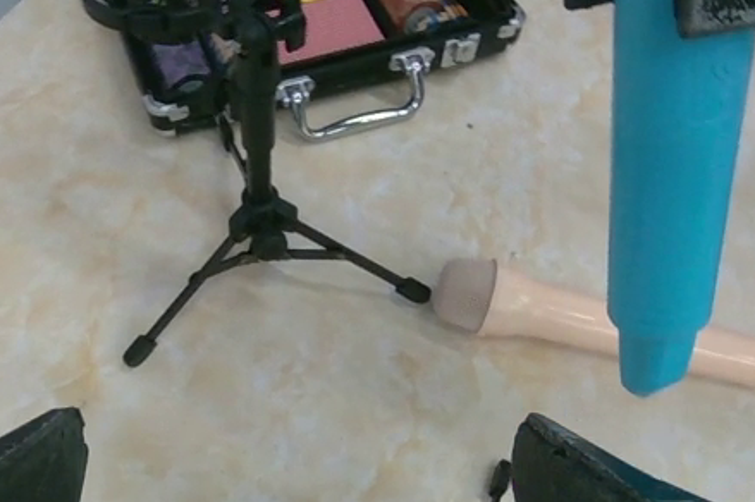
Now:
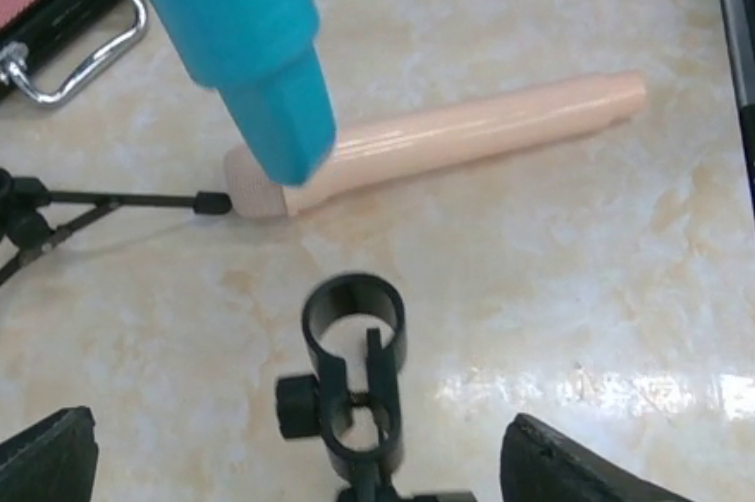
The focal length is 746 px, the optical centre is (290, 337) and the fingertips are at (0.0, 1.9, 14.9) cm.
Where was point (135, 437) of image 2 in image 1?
[272, 451]
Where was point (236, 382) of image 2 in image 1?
[373, 448]
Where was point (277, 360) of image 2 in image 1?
[414, 447]
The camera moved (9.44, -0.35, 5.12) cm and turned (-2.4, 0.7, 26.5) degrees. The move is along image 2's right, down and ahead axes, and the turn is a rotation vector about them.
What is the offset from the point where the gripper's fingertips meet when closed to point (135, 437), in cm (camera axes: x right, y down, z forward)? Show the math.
Match in image 1: (272, 451)
Lens distortion: small
Corrected for the turn = (272, 451) rotated by (2.4, -0.7, -26.5) degrees = (309, 418)
Parallax in x = 309 - 135 = 174 px
Pixels from centre = 309 - 290 = 19 px
Depth = (focal length * move right - pixels from centre * move ahead) / parallax = (746 * 9.44 - 19 * 5.12) / 174 = (7042.24 - 97.28) / 174 = 6944.96 / 174 = 39.9 cm
Right of the camera = (x - centre x) * depth / focal length = (135 - 290) * 39.9 / 746 = -8.3 cm
Down from the camera = (y - centre y) * depth / focal length = (437 - 337) * 39.9 / 746 = 5.3 cm
From the fingertips = (right, down, depth) - fingertips = (-8.3, 5.3, 39.9) - (0.0, 1.9, 14.9) = (-8.3, 3.4, 25.0) cm
Between the fingers? no
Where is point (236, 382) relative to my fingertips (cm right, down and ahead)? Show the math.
Match in image 1: (373, 448)
Lens distortion: small
Corrected for the turn = (373, 448) rotated by (2.4, -0.7, -26.5) degrees = (397, 371)
Parallax in x = 397 - 236 = 161 px
Pixels from centre = 397 - 290 = 107 px
Depth = (focal length * move right - pixels from centre * move ahead) / parallax = (746 * 9.44 - 107 * 5.12) / 161 = (7042.24 - 547.84) / 161 = 6494.4 / 161 = 40.3 cm
Right of the camera = (x - centre x) * depth / focal length = (236 - 290) * 40.3 / 746 = -2.9 cm
Down from the camera = (y - centre y) * depth / focal length = (382 - 337) * 40.3 / 746 = 2.4 cm
From the fingertips = (right, down, depth) - fingertips = (-2.9, 2.4, 40.3) - (0.0, 1.9, 14.9) = (-2.9, 0.5, 25.4) cm
Between the fingers? no
